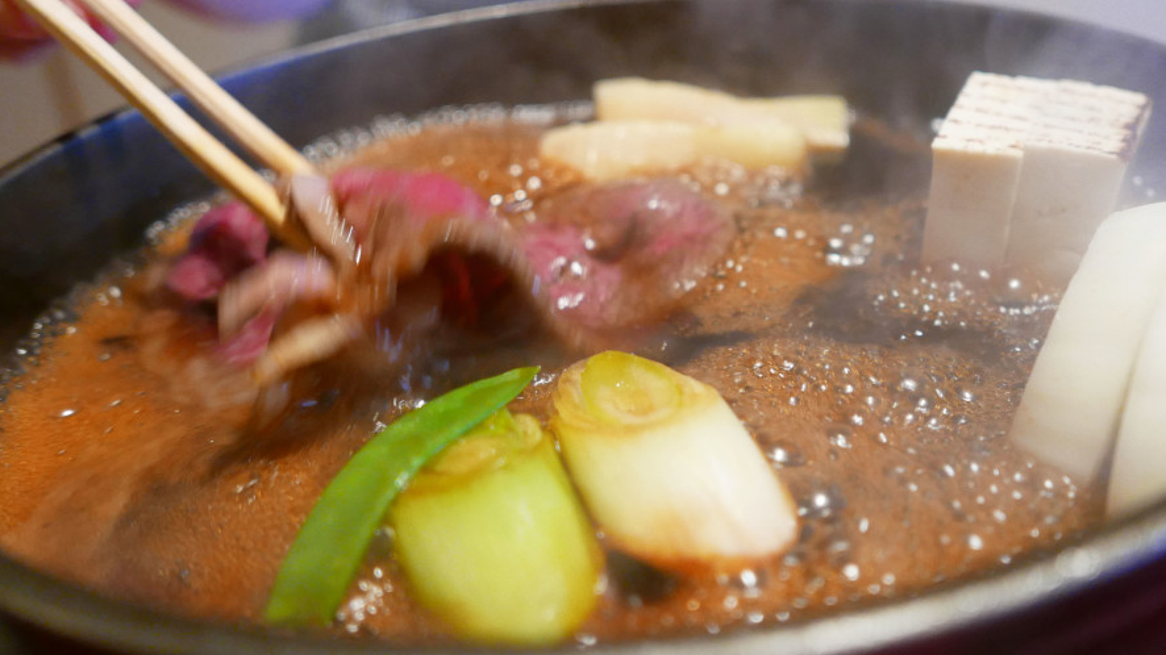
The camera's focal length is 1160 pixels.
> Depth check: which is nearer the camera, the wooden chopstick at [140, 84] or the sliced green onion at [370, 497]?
the sliced green onion
